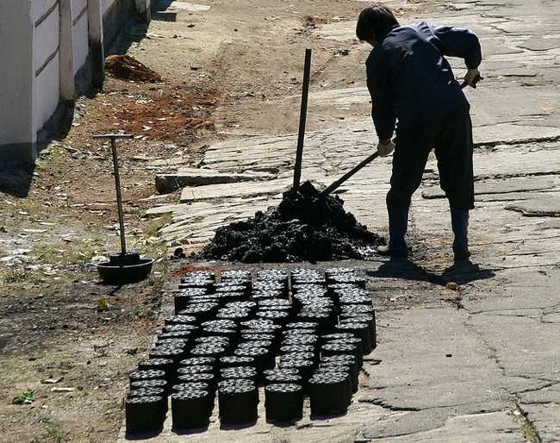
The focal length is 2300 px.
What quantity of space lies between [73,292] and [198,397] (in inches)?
203

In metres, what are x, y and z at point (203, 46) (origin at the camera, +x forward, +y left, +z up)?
(37.16, 1.23, 2.83)

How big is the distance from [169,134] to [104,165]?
103 inches

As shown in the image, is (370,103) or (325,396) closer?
(325,396)

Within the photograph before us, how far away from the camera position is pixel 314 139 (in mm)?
25656

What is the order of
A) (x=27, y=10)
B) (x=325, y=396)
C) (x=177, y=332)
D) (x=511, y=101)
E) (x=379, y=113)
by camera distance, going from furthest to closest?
(x=511, y=101) → (x=27, y=10) → (x=379, y=113) → (x=177, y=332) → (x=325, y=396)

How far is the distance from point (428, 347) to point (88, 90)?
61.6 feet

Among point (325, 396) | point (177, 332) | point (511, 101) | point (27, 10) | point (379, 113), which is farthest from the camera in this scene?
point (511, 101)

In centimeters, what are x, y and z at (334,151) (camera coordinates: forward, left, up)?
(2419, -57, 74)

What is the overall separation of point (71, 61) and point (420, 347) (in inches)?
612

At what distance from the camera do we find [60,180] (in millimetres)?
23422

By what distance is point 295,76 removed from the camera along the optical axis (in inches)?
1326

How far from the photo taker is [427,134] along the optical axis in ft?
50.1

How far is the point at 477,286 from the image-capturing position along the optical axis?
14.4 metres

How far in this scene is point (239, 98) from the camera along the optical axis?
31297 millimetres

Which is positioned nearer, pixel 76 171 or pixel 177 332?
pixel 177 332

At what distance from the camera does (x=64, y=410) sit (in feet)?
37.7

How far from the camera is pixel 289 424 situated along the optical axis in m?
10.4

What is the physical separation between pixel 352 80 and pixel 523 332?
20.0 metres

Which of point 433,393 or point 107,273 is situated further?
point 107,273

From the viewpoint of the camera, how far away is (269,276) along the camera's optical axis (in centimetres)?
1460

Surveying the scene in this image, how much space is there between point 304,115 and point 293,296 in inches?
172

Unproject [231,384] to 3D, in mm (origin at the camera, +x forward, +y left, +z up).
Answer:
(10719, 227, -760)
